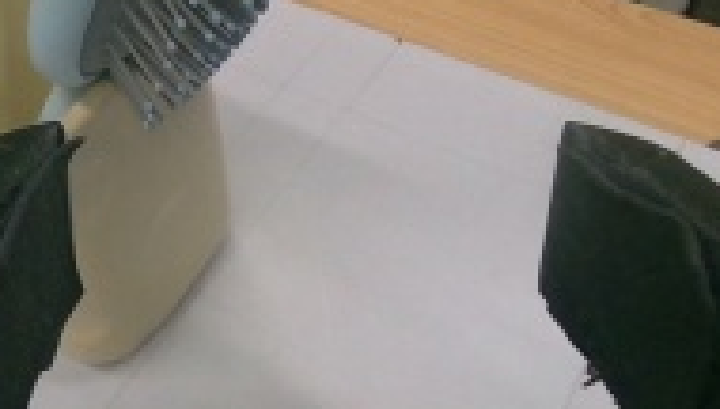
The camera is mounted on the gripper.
### Which one's nearer, the point at x=202, y=289 or the point at x=305, y=77?
The point at x=202, y=289 is closest.

### Where along the depth axis is the point at x=536, y=96, counting from the camera?
Depth: 345 mm.

### Find how much deeper the point at x=490, y=28 is than the point at x=217, y=142 in this image.
Depth difference is 144 mm.

### From where this photo was taken, how far away is the point at x=634, y=195?
89 mm.

### Judging from the image, how far is the point at x=202, y=289 from the point at x=217, y=142?
Approximately 57 mm.

### What distance separates the point at x=5, y=251 from the camera?
75 mm from the camera.

### Estimate, in the real 3D scene, the distance from the point at x=305, y=77 to the point at x=634, y=195.
272 mm

